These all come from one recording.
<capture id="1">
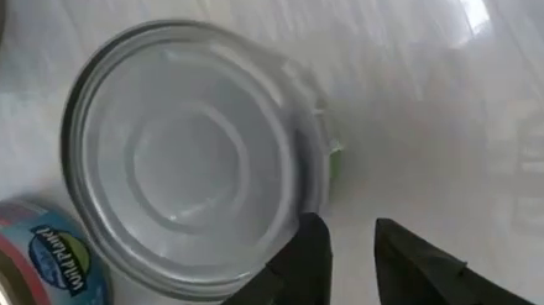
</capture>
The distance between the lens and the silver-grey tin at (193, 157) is 122 millimetres.
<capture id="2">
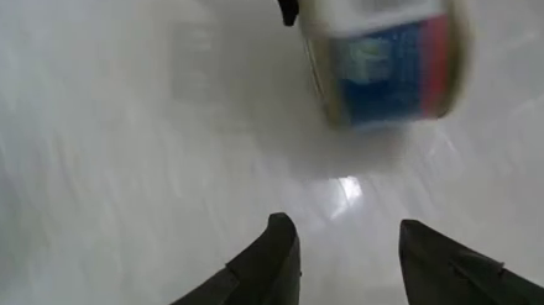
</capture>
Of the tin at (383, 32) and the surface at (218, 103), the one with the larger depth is the surface at (218, 103).
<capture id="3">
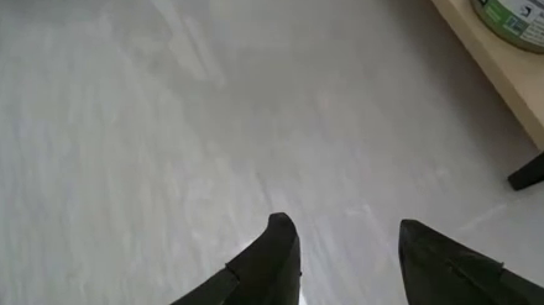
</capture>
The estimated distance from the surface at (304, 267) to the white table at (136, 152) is 113 millimetres.
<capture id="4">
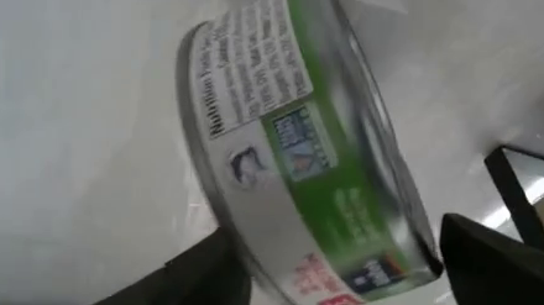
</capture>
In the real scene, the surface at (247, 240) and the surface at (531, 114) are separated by 148 millimetres, point to point.
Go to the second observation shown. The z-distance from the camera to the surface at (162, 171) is 184 millimetres.
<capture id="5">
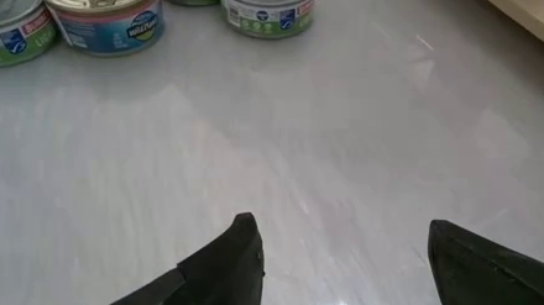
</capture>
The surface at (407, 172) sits 261 millimetres from the camera.
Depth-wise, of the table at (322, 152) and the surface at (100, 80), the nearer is the table at (322, 152).
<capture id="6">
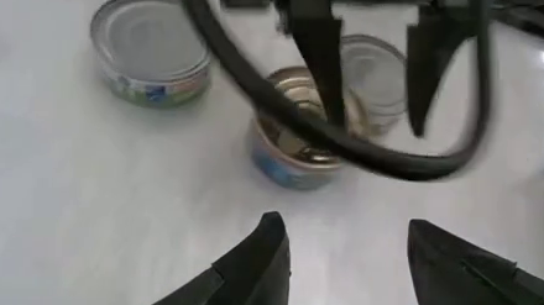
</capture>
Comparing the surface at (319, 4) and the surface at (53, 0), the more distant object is the surface at (53, 0).
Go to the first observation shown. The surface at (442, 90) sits 122 millimetres from the camera.
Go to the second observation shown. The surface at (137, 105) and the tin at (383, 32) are 121 millimetres apart.
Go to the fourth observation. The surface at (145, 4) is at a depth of 124 millimetres.
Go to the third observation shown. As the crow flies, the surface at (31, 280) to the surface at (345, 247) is 151 millimetres.
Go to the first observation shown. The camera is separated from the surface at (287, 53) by 139 millimetres.
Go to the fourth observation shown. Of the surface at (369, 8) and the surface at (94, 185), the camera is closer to the surface at (369, 8).
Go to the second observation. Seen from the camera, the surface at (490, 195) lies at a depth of 177 millimetres.
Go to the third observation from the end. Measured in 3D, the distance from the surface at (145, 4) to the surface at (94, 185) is 97 millimetres.
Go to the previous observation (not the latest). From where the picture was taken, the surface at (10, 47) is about 318 millimetres away.
